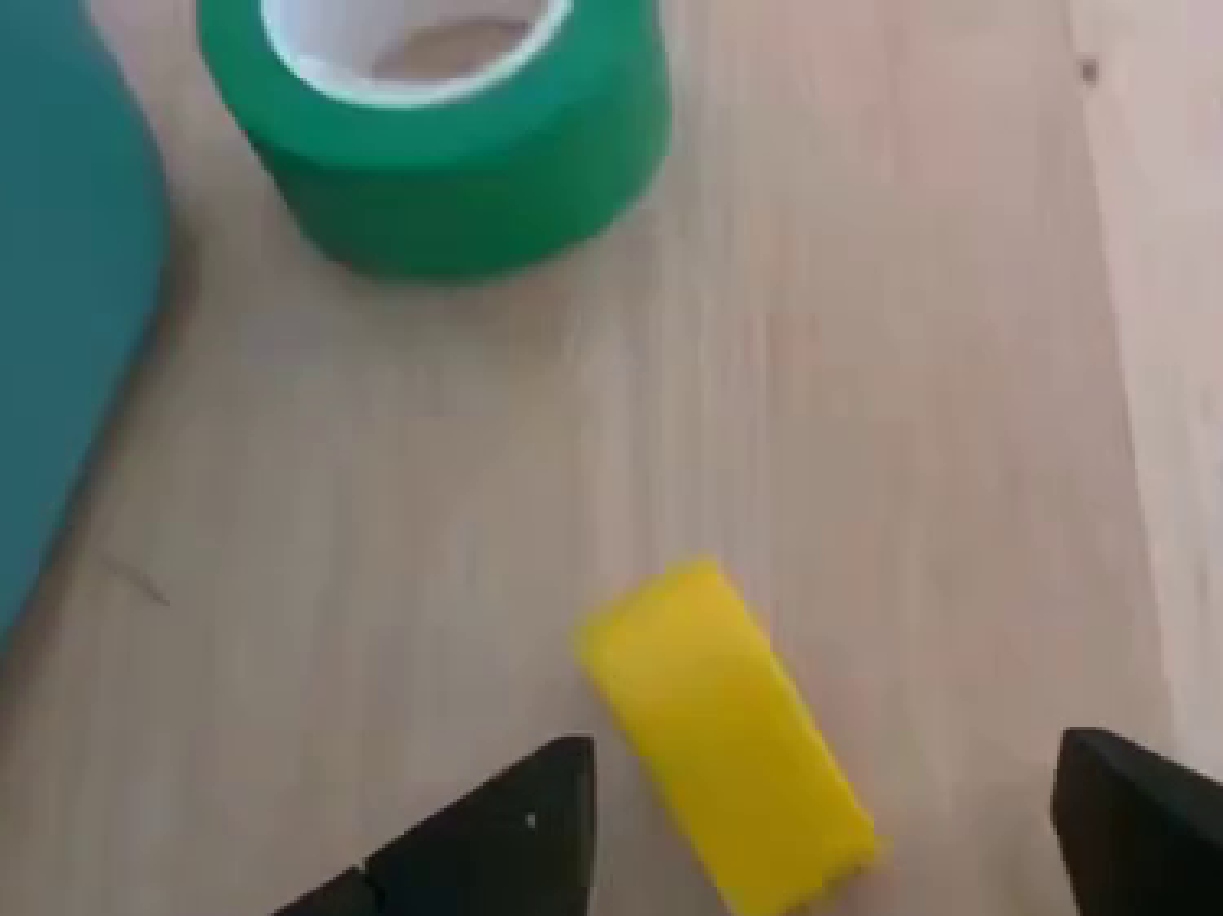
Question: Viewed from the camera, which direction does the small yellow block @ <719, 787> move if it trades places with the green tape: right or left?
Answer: left

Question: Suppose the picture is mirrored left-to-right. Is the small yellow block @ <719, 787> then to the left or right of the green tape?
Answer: left

